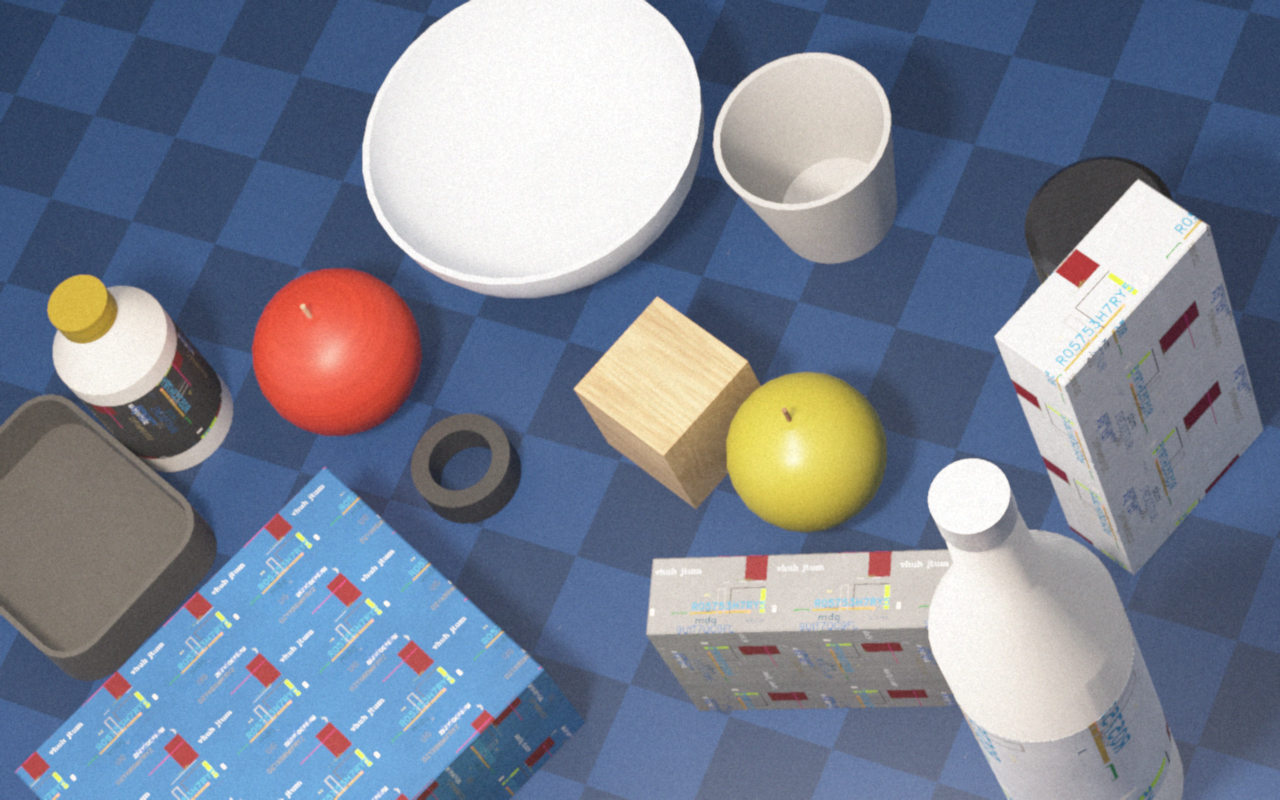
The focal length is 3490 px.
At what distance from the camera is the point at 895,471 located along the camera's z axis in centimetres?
162.6

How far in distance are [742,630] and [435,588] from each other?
159 millimetres

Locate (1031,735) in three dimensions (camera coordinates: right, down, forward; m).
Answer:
(0.155, 0.133, 1.381)

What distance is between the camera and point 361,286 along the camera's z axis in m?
1.67

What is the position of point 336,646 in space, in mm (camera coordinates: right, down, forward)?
(-138, 112, 1587)

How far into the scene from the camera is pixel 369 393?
1.66 m

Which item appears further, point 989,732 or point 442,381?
point 442,381

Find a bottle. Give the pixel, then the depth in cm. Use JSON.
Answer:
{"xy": [1042, 654], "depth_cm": 133.8}

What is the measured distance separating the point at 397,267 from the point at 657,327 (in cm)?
18.4

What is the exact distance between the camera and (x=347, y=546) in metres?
1.61

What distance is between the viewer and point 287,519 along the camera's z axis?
162.4 cm

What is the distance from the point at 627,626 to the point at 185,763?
0.21m

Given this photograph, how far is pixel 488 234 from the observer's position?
1.74 m

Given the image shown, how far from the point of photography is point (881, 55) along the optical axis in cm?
173.1

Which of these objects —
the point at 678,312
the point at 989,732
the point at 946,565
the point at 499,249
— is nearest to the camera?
the point at 989,732

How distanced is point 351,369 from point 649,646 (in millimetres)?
194

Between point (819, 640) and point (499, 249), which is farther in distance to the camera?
point (499, 249)

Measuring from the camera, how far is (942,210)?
1.68m
